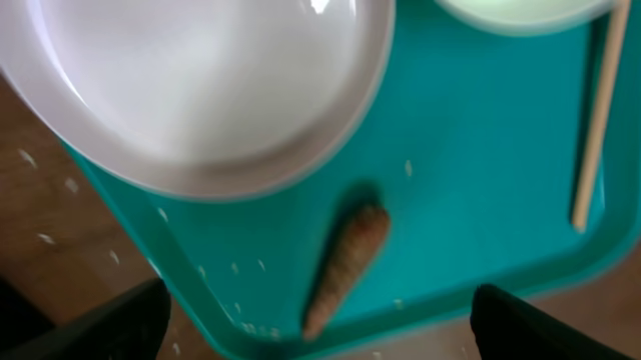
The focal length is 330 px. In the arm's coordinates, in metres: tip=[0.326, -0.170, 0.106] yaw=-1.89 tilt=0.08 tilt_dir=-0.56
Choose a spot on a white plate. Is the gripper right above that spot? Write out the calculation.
White plate: at (205, 93)
Going straight down, the gripper lands at: (317, 169)
Offset right in the image ≈ -0.058 m
Offset up in the image ≈ 0.046 m
Image right, in the arm's axes = (cos(yaw), sin(yaw)) = (cos(-1.89), sin(-1.89)) = (-0.314, -0.949)
Image up, in the arm's axes = (-sin(yaw), cos(yaw)) = (0.949, -0.314)
Move = offset right × image right + offset up × image up = -0.058 × (-0.314, -0.949) + 0.046 × (0.949, -0.314) = (0.062, 0.041) m
Goal = tip + move = (0.326, -0.170) + (0.062, 0.041) = (0.388, -0.129) m
Distance to move = √(0.062² + 0.041²) = 0.074 m
Lined up (within 0.02 m)? 0.074 ≥ 0.02, so no
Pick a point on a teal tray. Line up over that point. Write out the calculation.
Teal tray: at (479, 113)
Going straight down, the gripper lands at: (317, 169)
Offset right in the image ≈ 0.093 m
Offset up in the image ≈ 0.035 m
Image right, in the arm's axes = (cos(yaw), sin(yaw)) = (cos(-1.89), sin(-1.89)) = (-0.314, -0.949)
Image up, in the arm's axes = (-sin(yaw), cos(yaw)) = (0.949, -0.314)
Move = offset right × image right + offset up × image up = 0.093 × (-0.314, -0.949) + 0.035 × (0.949, -0.314) = (0.004, -0.099) m
Goal = tip + move = (0.326, -0.170) + (0.004, -0.099) = (0.330, -0.269) m
Distance to move = √(0.004² + (-0.099)²) = 0.099 m
Lined up already (within 0.02 m)? 0.099 ≥ 0.02, so no
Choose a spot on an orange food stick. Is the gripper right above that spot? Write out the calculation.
Orange food stick: at (364, 234)
Going straight down, the gripper lands at: (317, 169)
Offset right in the image ≈ 0.028 m
Offset up in the image ≈ -0.037 m
Image right, in the arm's axes = (cos(yaw), sin(yaw)) = (cos(-1.89), sin(-1.89)) = (-0.314, -0.949)
Image up, in the arm's axes = (-sin(yaw), cos(yaw)) = (0.949, -0.314)
Move = offset right × image right + offset up × image up = 0.028 × (-0.314, -0.949) + (-0.037) × (0.949, -0.314) = (-0.044, -0.015) m
Goal = tip + move = (0.326, -0.170) + (-0.044, -0.015) = (0.282, -0.185) m
Distance to move = √((-0.044)² + (-0.015)²) = 0.046 m
Lined up (within 0.02 m)? 0.046 ≥ 0.02, so no
